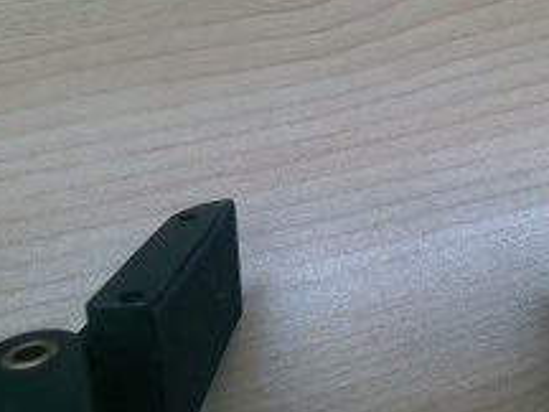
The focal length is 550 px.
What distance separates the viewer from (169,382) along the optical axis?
0.070 metres

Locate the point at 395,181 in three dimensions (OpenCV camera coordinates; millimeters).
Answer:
(27, -5, 121)

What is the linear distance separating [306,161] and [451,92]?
1.59 inches

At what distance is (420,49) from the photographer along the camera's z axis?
0.454 ft

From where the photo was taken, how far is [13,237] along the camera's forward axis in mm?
124

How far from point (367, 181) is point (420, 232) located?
0.055 feet

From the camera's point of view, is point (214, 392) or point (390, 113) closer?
point (214, 392)

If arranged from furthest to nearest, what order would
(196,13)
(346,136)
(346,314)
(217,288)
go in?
(196,13) > (346,136) > (346,314) > (217,288)

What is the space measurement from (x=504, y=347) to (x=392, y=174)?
0.144 feet

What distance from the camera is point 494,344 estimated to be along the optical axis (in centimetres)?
10.0

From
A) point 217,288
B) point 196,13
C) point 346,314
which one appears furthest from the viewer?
point 196,13

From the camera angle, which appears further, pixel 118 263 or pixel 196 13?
pixel 196 13

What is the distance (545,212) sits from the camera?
11.3cm

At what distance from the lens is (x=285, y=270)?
113mm

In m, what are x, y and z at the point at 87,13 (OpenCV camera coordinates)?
(-0.049, -0.051, 0.155)

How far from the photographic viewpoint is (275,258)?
115 millimetres

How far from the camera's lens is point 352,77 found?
0.136 metres

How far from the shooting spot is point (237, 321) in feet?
0.359

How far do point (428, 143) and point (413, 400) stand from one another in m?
0.058

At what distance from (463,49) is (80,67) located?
97 mm

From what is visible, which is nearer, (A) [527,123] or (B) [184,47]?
(A) [527,123]

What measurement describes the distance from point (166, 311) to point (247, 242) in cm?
4.9

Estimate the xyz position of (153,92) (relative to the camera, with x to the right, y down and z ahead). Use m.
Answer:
(-0.028, -0.027, 0.140)
